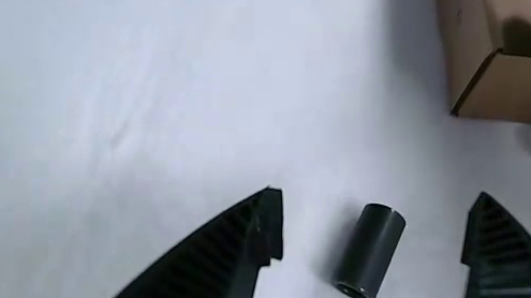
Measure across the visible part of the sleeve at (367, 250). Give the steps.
Actual size ≈ 1.7 cm
Edge pixels: (349, 242), (391, 261)
Size in the image = √((391 - 349)² + (261 - 242)²) = 46 px
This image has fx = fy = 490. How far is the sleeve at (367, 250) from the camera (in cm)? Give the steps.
Distance = focal length × actual size / size in the image = 490 × 1.7 / 46 = 18.1 cm
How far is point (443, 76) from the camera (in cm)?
23.9
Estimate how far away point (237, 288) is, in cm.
10.0
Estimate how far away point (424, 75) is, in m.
0.238
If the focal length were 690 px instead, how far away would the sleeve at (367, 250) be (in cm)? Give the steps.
Distance = focal length × actual size / size in the image = 690 × 1.7 / 46 = 25.5 cm
